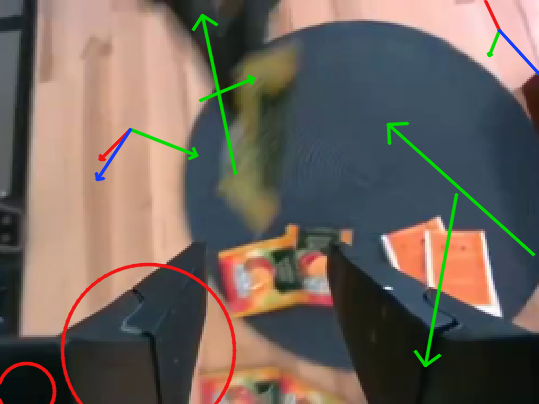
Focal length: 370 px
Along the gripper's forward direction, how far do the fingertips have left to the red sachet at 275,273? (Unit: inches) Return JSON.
{"answer_in": 8.5}
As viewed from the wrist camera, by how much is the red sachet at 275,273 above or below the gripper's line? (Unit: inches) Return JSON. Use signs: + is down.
{"down_in": 5.4}
